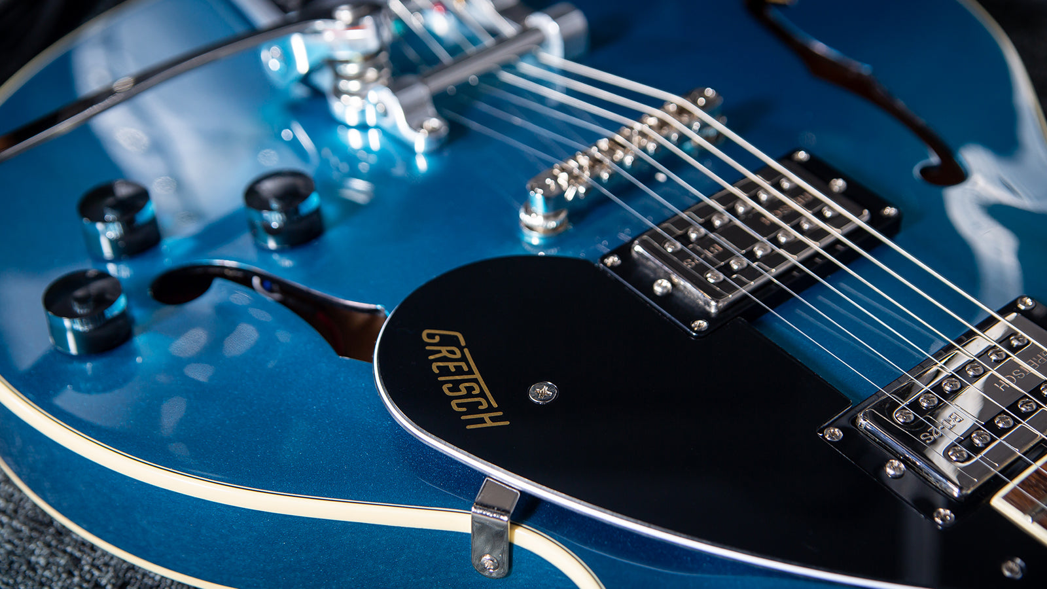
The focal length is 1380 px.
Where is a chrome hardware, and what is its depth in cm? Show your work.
Position in the image: (601, 158)
Endpoints: (521, 218), (718, 94)
Apparent span = √((718 − 521)² + (218 − 94)²) = 233 px
Real span ≈ 7.6 cm
Distance from the camera = focal length × real span / apparent span = 1380 × 7.6 / 233 = 45.0 cm
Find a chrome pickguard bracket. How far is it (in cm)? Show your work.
Position in the image: (492, 528)
Endpoints: (488, 578), (495, 480)
Apparent span = √((495 − 488)² + (578 − 480)²) = 98 px
Real span ≈ 2.6 cm
Distance from the camera = focal length × real span / apparent span = 1380 × 2.6 / 98 = 36.6 cm
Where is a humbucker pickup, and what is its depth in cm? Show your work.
Position in the image: (751, 243)
Endpoints: (633, 287), (879, 197)
Apparent span = √((879 − 633)² + (287 − 197)²) = 262 px
Real span ≈ 8.0 cm
Distance from the camera = focal length × real span / apparent span = 1380 × 8.0 / 262 = 42.1 cm
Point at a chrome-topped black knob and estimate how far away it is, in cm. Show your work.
Position in the image: (87, 313)
Endpoints: (50, 284), (125, 341)
Apparent span = √((125 − 50)² + (341 − 284)²) = 94 px
Real span ≈ 2.8 cm
Distance from the camera = focal length × real span / apparent span = 1380 × 2.8 / 94 = 41.1 cm
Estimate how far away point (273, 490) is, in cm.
38.0
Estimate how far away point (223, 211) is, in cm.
46.4
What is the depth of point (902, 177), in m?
0.45
